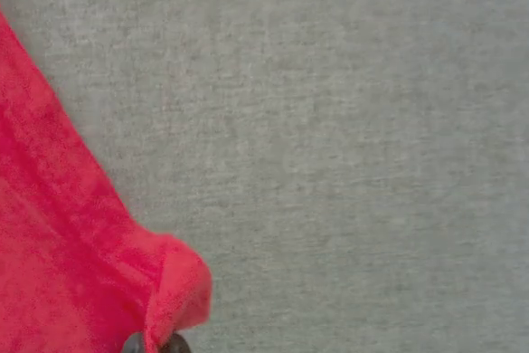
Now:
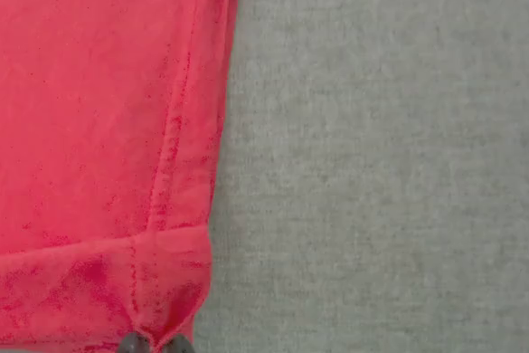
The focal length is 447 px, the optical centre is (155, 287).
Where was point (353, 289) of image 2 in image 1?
[164, 162]
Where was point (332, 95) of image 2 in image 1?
out of view
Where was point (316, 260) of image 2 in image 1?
[123, 131]
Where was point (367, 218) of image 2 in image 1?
[176, 78]
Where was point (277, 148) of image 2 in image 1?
out of view
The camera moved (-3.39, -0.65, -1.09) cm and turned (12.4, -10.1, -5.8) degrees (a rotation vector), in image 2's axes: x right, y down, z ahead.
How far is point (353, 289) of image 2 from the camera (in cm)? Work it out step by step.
Match in image 1: (164, 162)
Lens distortion: small
Corrected for the turn = (164, 162) rotated by (-12.4, 10.1, 5.8) degrees = (250, 266)
Parallax in x = 250 - 353 = -103 px
Pixels from centre = 250 - 155 = 95 px
Depth = (focal length × move right - pixels from centre × move ahead) / parallax = (447 × (-3.39) - 95 × (-1.09)) / (-103) = (-1515.33 - (-103.55)) / (-103) = -1411.78 / (-103) = 13.7 cm
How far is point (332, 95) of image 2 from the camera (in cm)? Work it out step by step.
Match in image 1: out of view, so can't triangulate
Depth ≈ 14.7 cm
